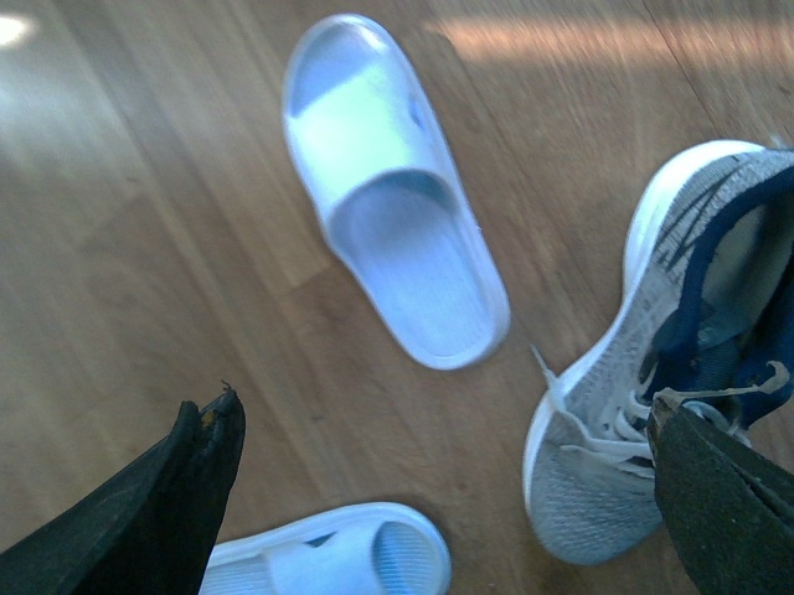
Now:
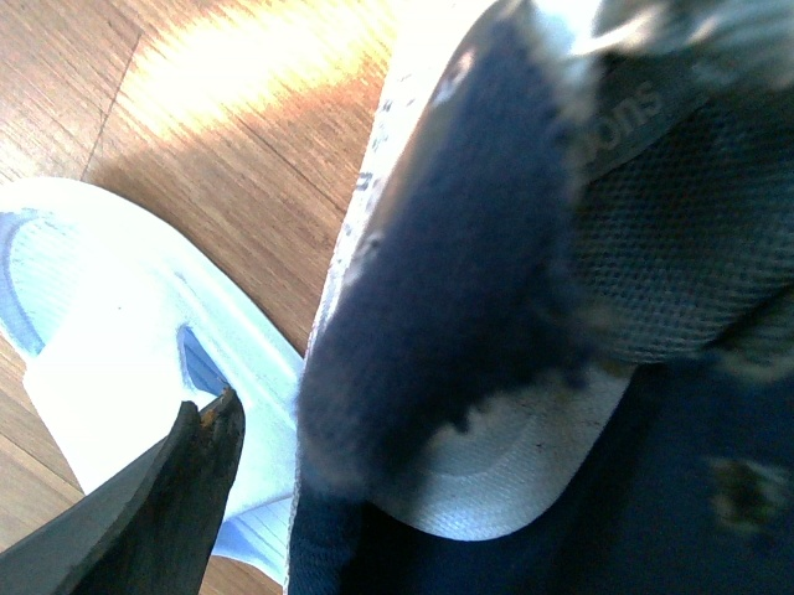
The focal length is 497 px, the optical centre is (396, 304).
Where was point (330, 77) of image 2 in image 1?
[506, 54]
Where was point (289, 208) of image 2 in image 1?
[462, 107]
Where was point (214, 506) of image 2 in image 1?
on the gripper
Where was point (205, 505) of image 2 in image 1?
on the gripper
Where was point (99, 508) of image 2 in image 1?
on the gripper
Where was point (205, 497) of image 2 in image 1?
on the gripper
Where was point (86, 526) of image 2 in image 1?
on the gripper
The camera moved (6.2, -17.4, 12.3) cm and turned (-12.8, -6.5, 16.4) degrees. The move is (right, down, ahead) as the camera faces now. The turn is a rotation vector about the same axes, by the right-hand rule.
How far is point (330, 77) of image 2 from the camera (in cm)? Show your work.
Same point in image 1: (506, 54)
Lens distortion: small
Without the rotation = (506, 54) rotated by (12.8, 6.5, -16.4) degrees = (481, -150)
Parallax in y = -150 - 77 = -227 px
Pixels from centre = -150 - 304 = -454 px
Depth = (focal length * move down - pixels from centre * move ahead) / parallax = (497 * (-17.4) - (-454) * 12.3) / (-227) = (-8647.8 - (-5584.2)) / (-227) = -3063.6 / (-227) = 13.5 cm
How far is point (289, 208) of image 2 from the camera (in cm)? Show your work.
Same point in image 1: (462, 107)
Lens distortion: small
Without the rotation = (462, 107) rotated by (12.8, 6.5, -16.4) degrees = (447, -62)
Parallax in y = -62 - 208 = -270 px
Pixels from centre = -62 - 304 = -366 px
Depth = (focal length * move down - pixels from centre * move ahead) / parallax = (497 * (-17.4) - (-366) * 12.3) / (-270) = (-8647.8 - (-4501.8)) / (-270) = -4146 / (-270) = 15.4 cm
